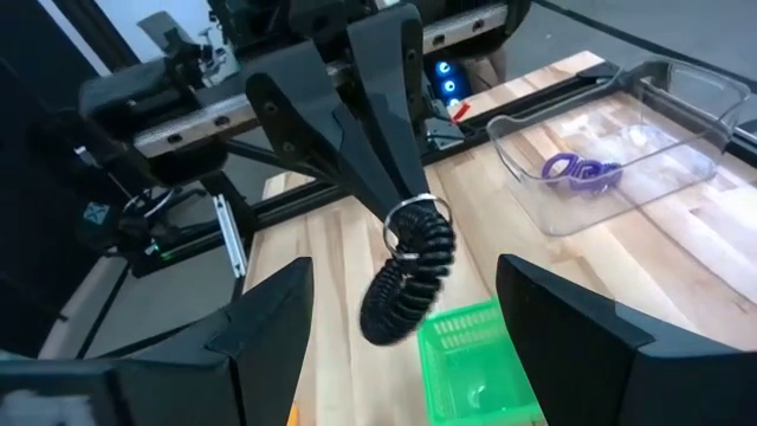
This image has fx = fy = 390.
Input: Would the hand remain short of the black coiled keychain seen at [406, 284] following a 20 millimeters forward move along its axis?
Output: no
